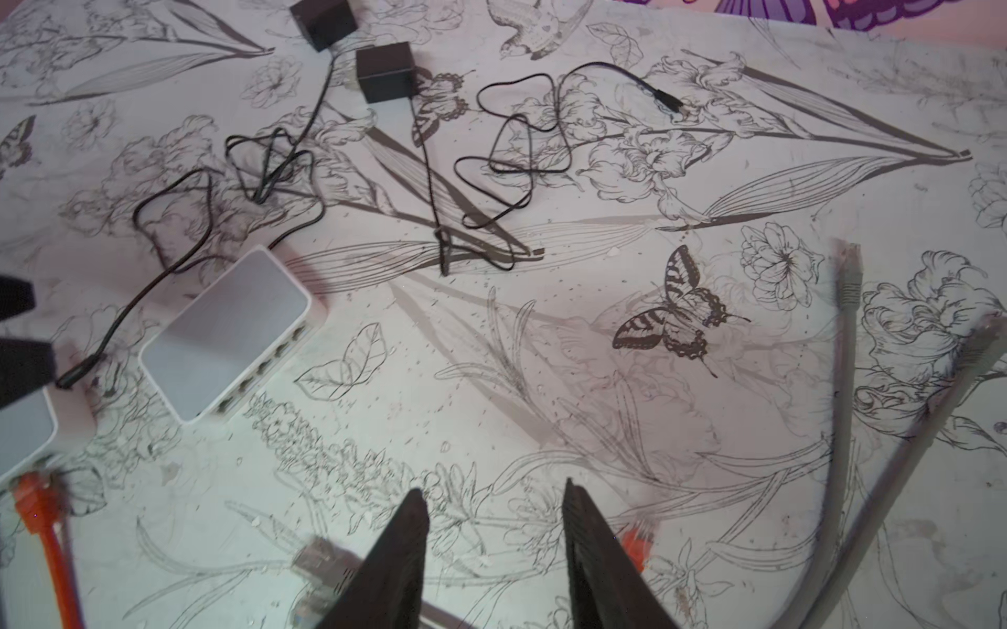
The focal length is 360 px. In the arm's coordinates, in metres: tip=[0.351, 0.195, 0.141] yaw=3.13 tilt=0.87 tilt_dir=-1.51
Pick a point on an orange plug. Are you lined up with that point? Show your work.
Orange plug: pixel (638, 538)
Spot straight below the gripper: (509, 485)
Offset right in the image: about 0.072 m
Offset up in the image: about -0.025 m
Image right, in the arm's axes = (cos(yaw), sin(yaw)) = (cos(3.13), sin(3.13)) = (-1.000, 0.012)
Image up, in the arm's axes = (-sin(yaw), cos(yaw)) = (-0.012, -1.000)
Move = offset right * image right + offset up * image up = 0.072 * (-1.000, 0.012) + (-0.025) * (-0.012, -1.000) = (-0.072, 0.026) m
Goal = tip + move = (0.351, 0.195) + (-0.072, 0.026) = (0.279, 0.221) m
Length of the move = sqrt((-0.072)^2 + 0.026^2) = 0.077 m
Lined up (within 0.02 m)? 0.077 >= 0.02, so no
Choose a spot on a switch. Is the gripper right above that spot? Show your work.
Switch: pixel (229, 336)
Spot straight below the gripper: (509, 485)
Offset right in the image: about -0.180 m
Offset up in the image: about 0.084 m
Image right, in the arm's axes = (cos(yaw), sin(yaw)) = (cos(3.13), sin(3.13)) = (-1.000, 0.012)
Image up, in the arm's axes = (-sin(yaw), cos(yaw)) = (-0.012, -1.000)
Move = offset right * image right + offset up * image up = -0.180 * (-1.000, 0.012) + 0.084 * (-0.012, -1.000) = (0.179, -0.086) m
Goal = tip + move = (0.351, 0.195) + (0.179, -0.086) = (0.530, 0.109) m
Length of the move = sqrt(0.179^2 + (-0.086)^2) = 0.199 m
Lined up (within 0.02 m)? 0.199 >= 0.02, so no
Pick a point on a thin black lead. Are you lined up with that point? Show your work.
Thin black lead: pixel (124, 313)
Spot straight below the gripper: (509, 485)
Offset right in the image: about -0.274 m
Offset up in the image: about 0.106 m
Image right, in the arm's axes = (cos(yaw), sin(yaw)) = (cos(3.13), sin(3.13)) = (-1.000, 0.012)
Image up, in the arm's axes = (-sin(yaw), cos(yaw)) = (-0.012, -1.000)
Move = offset right * image right + offset up * image up = -0.274 * (-1.000, 0.012) + 0.106 * (-0.012, -1.000) = (0.273, -0.109) m
Goal = tip + move = (0.351, 0.195) + (0.273, -0.109) = (0.624, 0.086) m
Length of the move = sqrt(0.273^2 + (-0.109)^2) = 0.294 m
Lined up (within 0.02 m)? 0.294 >= 0.02, so no
